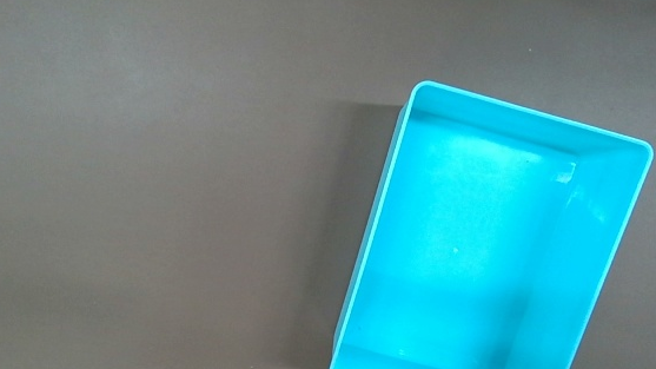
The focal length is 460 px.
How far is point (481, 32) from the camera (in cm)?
51.1
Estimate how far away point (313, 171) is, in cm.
54.2
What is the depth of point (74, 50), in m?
0.525
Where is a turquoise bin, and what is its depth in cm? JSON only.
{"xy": [503, 203], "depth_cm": 54.0}
